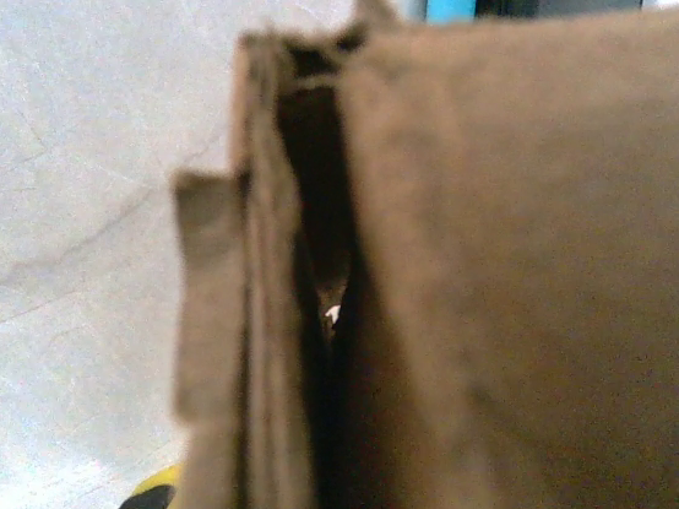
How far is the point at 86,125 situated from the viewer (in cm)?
19.0

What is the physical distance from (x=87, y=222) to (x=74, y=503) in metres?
0.123

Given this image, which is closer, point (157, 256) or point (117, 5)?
point (117, 5)

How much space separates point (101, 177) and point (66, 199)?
0.016m

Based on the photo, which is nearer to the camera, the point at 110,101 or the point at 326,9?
the point at 110,101

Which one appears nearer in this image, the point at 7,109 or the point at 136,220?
the point at 7,109

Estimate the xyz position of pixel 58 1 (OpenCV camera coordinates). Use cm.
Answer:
(-10.6, -9.5, 17.7)

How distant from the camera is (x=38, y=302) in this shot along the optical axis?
187 mm

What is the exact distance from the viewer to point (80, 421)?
0.205 metres

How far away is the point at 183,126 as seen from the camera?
0.222 m

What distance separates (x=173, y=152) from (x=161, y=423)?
0.430 ft

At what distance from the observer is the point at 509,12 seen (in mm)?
327

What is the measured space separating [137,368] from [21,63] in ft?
0.440

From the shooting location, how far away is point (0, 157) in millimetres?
171

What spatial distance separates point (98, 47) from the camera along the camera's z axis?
0.623ft

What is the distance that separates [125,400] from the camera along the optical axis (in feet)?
0.719

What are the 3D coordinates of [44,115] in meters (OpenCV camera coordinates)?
(-0.112, -0.053, 0.179)
